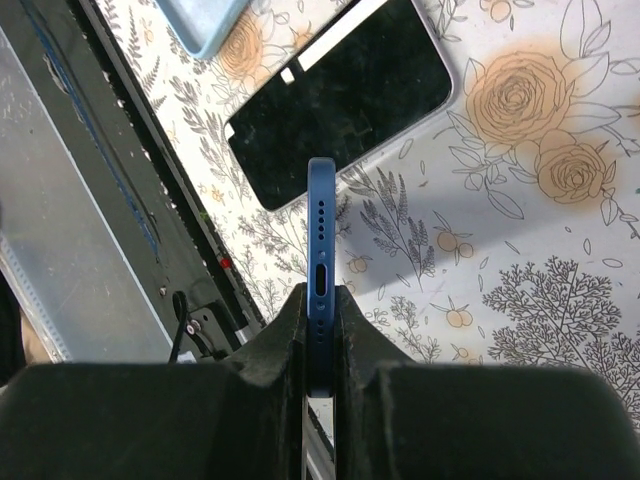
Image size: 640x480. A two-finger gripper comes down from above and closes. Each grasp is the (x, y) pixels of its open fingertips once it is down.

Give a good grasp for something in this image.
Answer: [[176, 273], [193, 321]]

